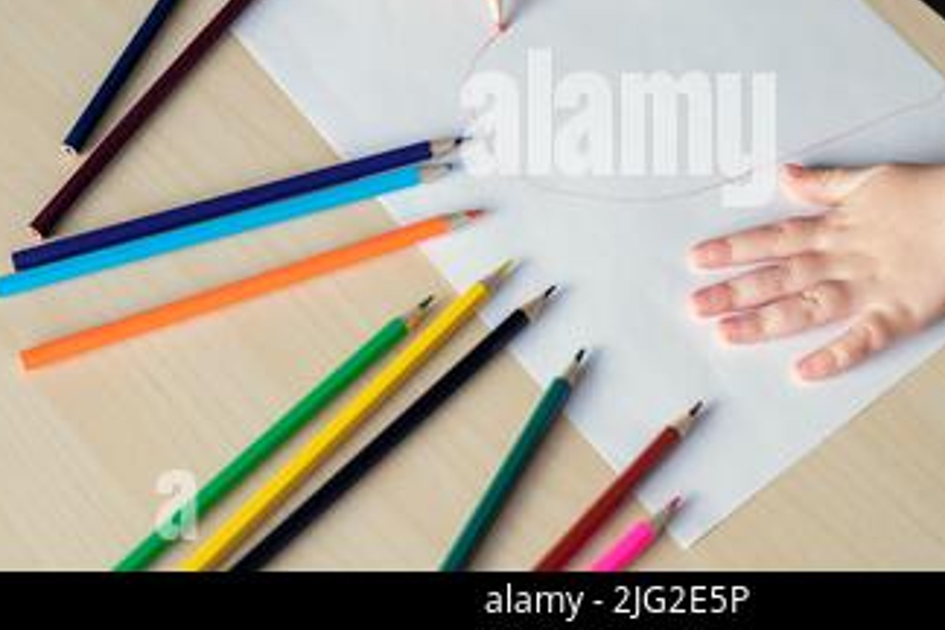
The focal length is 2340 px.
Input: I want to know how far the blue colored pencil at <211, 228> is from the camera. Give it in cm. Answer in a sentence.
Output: The distance from the camera to the blue colored pencil at <211, 228> is 86.1 cm.
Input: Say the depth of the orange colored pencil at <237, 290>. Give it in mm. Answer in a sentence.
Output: In camera coordinates, the orange colored pencil at <237, 290> has a depth of 848 mm.
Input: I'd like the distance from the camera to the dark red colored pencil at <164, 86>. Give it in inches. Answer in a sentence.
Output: The camera sees the dark red colored pencil at <164, 86> at a depth of 35.0 in.
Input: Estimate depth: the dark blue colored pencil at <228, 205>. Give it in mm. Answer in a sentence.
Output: Along the camera's viewing axis, the dark blue colored pencil at <228, 205> is 862 mm out.
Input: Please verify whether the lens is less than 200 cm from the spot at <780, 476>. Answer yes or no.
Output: yes
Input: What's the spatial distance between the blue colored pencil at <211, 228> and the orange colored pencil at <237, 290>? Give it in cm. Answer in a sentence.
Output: The distance of the blue colored pencil at <211, 228> from the orange colored pencil at <237, 290> is about 2.8 cm.
